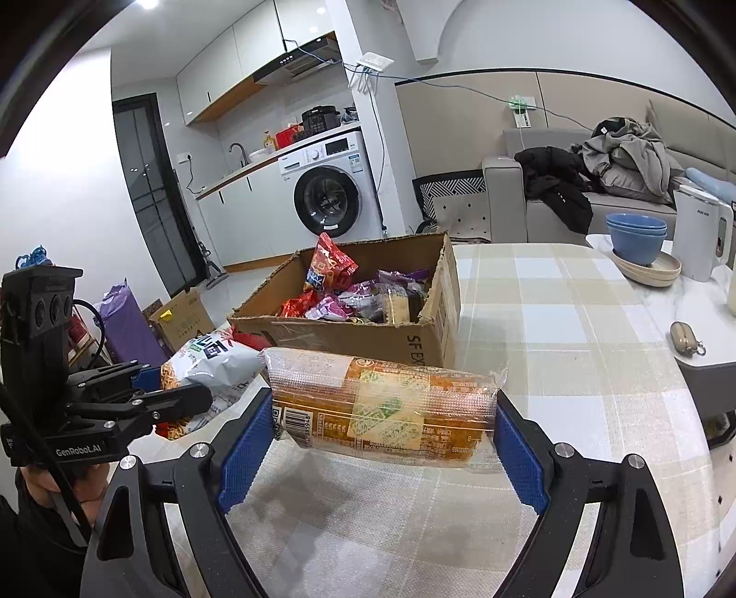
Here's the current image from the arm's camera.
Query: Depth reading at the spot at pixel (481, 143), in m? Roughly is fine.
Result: Around 1.9 m.
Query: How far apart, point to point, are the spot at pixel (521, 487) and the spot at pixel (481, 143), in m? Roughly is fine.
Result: Approximately 2.5 m.
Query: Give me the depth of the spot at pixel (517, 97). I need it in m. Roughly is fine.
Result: Depth: 1.5 m.
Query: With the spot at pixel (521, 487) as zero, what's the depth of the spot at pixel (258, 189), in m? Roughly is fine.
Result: Approximately 2.0 m.
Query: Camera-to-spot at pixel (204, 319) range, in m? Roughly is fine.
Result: 1.6 m from the camera.
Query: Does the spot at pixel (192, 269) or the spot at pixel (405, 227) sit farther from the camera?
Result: Farther: the spot at pixel (192, 269)
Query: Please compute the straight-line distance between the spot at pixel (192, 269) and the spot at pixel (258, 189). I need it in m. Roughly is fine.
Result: I'd say 1.1 m.
